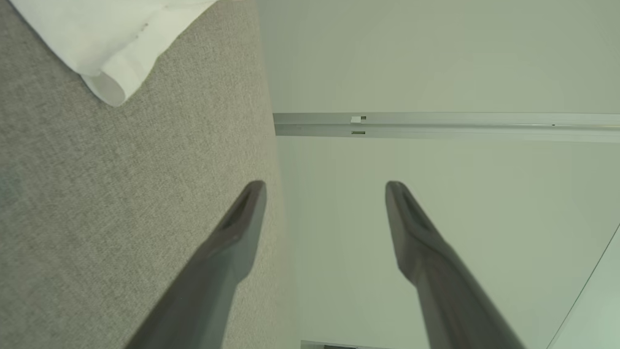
Which is at less depth: pixel (81, 27) or pixel (474, 43)? Answer in a sentence.
Pixel (81, 27) is closer to the camera.
From this vantage point, how far off is pixel (48, 11)? Answer in a sentence.
Its depth is about 11.4cm.
From this vantage point, how far off is pixel (328, 0)? Tell me briefly.
Depth: 56.8cm.
